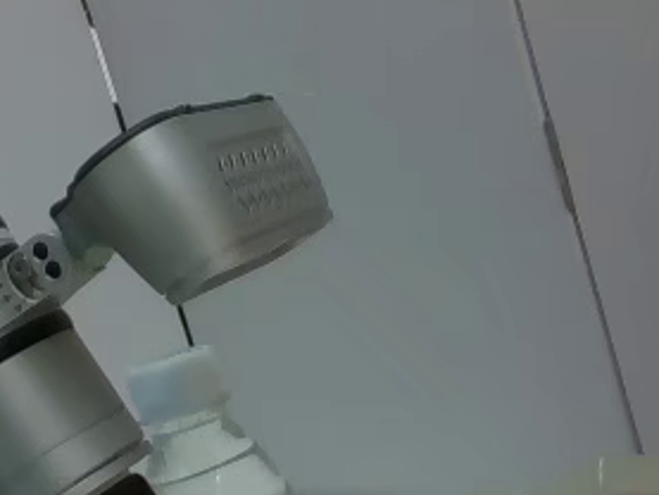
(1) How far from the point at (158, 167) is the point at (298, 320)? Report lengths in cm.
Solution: Around 56.6 centimetres.
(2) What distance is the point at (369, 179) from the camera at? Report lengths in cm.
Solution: Somewhere near 85.2 centimetres.
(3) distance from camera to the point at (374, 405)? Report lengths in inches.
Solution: Its depth is about 35.9 inches.
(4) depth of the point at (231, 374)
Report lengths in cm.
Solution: The depth is 103.1 centimetres.
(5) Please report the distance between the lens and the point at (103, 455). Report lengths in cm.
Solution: It's about 39.1 centimetres away.
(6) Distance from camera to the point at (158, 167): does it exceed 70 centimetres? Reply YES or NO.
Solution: NO
